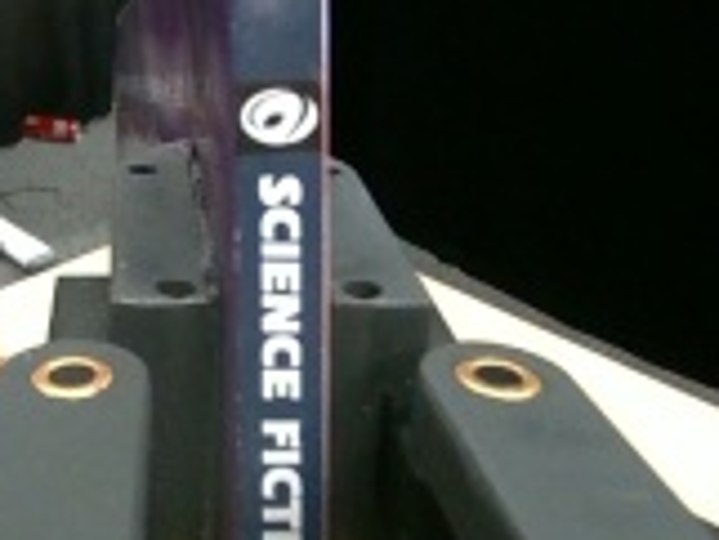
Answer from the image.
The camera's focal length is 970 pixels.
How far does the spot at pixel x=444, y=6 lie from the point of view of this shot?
Approx. 1.52m.

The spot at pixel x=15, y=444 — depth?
Approx. 0.06m.

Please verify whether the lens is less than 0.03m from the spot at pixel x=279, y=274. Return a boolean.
False

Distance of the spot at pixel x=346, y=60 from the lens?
Approx. 1.68m.

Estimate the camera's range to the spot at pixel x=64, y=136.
Approx. 2.38m.

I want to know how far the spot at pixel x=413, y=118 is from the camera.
Approx. 1.63m.

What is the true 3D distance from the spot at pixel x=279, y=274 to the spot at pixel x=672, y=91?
Approx. 1.35m.

